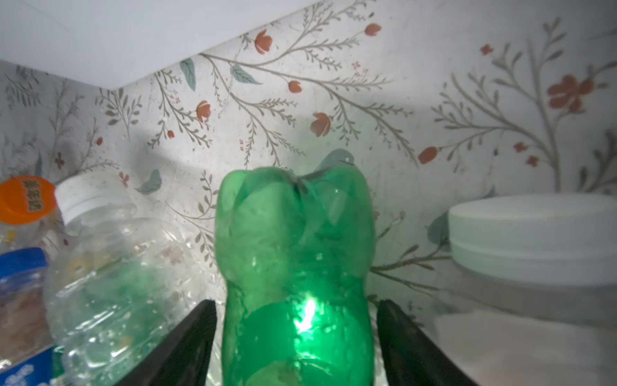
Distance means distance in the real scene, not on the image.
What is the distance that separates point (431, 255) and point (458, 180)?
0.111 feet

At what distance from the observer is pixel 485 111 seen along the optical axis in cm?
9.0

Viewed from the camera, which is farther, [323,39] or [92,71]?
[92,71]

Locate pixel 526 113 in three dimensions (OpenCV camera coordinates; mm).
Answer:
(92, -28, 86)

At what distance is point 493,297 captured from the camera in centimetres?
9.3

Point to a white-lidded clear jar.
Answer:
(531, 234)

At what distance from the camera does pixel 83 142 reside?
0.587 ft

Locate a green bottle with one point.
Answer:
(298, 254)

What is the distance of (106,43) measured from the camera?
0.112 meters

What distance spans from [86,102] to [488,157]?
0.270 metres

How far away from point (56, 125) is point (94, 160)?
0.058 metres

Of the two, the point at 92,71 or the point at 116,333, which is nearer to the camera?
the point at 116,333

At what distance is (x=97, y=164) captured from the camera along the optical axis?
0.175 meters

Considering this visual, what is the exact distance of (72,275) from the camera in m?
0.095

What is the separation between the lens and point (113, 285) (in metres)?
0.100

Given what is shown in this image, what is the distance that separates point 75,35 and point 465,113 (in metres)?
0.183

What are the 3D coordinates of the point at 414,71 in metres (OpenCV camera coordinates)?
(0.053, -0.050, 0.098)

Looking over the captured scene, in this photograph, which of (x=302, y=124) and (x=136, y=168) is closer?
(x=302, y=124)

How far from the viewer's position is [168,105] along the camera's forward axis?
14.7 centimetres
